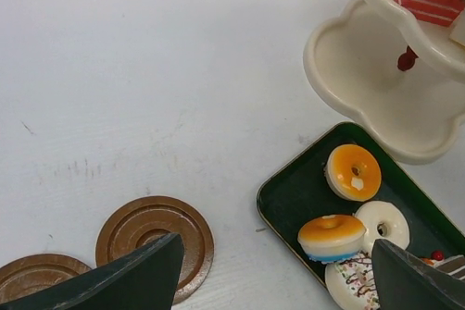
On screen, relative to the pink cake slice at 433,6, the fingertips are lower.
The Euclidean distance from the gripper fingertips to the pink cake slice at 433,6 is 34.1 cm.
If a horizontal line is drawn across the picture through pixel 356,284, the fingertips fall above it.
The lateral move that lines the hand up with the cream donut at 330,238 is 4.4 cm right.
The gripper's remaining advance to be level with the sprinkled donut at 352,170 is 21.7 cm.
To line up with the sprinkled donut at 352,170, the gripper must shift right.
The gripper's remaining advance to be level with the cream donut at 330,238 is 11.7 cm.
